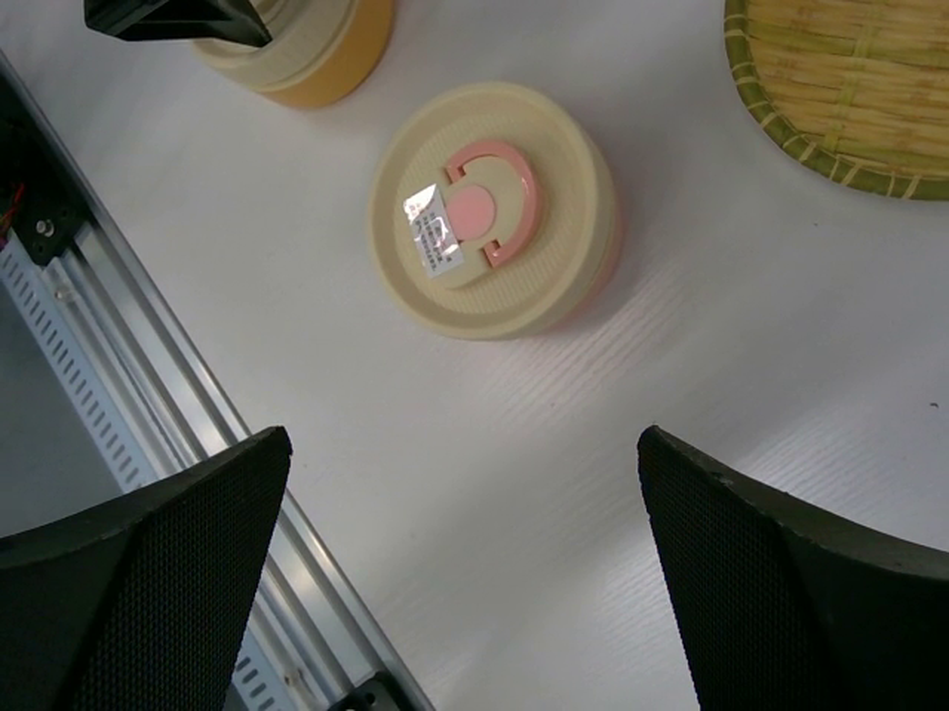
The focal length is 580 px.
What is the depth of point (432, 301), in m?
0.277
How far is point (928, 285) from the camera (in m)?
0.251
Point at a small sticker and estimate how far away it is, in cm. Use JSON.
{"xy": [433, 233], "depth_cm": 26.7}
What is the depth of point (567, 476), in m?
0.316
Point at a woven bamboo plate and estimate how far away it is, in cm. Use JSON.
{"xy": [841, 80], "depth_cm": 25.2}
